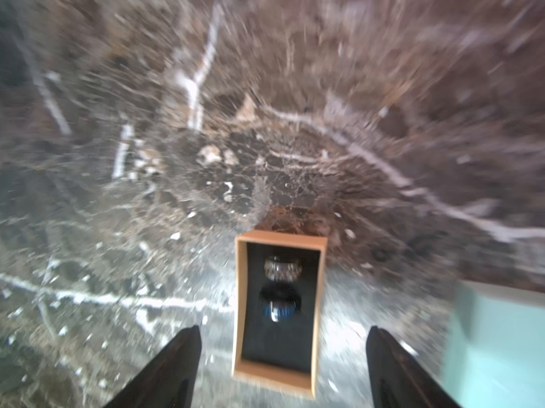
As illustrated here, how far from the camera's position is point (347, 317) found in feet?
0.441

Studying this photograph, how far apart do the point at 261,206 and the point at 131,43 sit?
136 mm

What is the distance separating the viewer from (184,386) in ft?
0.260

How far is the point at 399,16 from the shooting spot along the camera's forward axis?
0.383 ft

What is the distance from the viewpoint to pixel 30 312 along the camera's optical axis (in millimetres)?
211

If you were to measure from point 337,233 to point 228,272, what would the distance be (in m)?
0.076

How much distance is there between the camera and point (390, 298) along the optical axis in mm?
127

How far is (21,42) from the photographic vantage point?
187 mm

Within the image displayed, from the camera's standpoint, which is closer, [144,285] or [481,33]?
[481,33]

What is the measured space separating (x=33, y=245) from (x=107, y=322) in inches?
3.62

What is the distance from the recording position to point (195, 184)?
6.15 inches

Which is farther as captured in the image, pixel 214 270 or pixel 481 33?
pixel 214 270

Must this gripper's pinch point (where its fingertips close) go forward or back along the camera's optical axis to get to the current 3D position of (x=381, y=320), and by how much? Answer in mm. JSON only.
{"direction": "forward", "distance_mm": 35}

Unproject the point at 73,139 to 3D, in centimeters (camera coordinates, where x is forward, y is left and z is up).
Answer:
(18.2, 15.1, 4.6)

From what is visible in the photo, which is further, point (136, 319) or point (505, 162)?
point (136, 319)

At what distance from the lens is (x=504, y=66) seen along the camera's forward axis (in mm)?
106

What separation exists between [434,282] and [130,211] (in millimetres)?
202

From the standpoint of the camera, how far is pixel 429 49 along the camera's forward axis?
0.374 feet

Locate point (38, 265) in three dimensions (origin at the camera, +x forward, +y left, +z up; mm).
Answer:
(203, 201, -50)

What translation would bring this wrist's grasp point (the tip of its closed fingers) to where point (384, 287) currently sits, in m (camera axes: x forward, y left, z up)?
(0.034, -0.059, 0.008)

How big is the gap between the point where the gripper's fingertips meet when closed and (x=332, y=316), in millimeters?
55

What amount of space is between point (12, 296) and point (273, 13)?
0.309 m

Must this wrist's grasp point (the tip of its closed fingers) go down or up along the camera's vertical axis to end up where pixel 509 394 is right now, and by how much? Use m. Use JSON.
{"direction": "down", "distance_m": 0.032}

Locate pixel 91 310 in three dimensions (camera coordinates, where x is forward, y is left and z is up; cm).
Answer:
(19.1, 14.7, -8.1)

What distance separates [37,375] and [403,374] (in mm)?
313
